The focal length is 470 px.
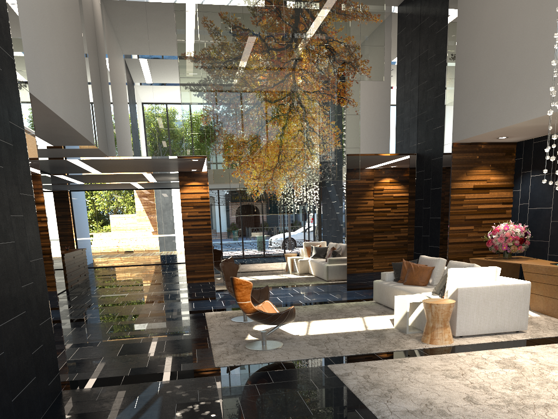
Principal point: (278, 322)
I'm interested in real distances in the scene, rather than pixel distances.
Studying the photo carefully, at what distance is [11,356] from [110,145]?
21.0 feet

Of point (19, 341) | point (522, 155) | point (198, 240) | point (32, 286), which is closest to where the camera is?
point (19, 341)

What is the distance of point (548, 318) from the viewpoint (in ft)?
22.6

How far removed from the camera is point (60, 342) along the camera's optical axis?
4.71 meters

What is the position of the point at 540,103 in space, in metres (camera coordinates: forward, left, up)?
(6.35, -3.53, 2.95)

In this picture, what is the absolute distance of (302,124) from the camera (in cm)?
835

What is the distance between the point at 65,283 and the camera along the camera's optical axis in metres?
12.1

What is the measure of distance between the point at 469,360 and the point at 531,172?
5.11 m

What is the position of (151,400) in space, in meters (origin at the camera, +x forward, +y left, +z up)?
(4.30, 1.16, -0.71)

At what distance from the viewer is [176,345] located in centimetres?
618

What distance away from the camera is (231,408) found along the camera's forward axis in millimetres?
4061

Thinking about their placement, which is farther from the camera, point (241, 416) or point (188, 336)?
point (188, 336)

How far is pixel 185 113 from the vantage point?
26.1 ft

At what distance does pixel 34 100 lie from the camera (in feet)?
15.2

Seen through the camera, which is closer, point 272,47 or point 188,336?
point 188,336

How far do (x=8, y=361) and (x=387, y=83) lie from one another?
886cm

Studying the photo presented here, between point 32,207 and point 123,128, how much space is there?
17.0 ft

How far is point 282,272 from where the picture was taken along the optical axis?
978cm

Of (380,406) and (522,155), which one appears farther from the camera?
(522,155)

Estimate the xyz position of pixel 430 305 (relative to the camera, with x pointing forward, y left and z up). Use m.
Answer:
(5.69, -1.84, 0.21)

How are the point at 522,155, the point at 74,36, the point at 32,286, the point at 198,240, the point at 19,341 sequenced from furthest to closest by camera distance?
1. the point at 198,240
2. the point at 522,155
3. the point at 74,36
4. the point at 32,286
5. the point at 19,341

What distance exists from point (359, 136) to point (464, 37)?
7.42 ft

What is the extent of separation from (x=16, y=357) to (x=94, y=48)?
6.79 m
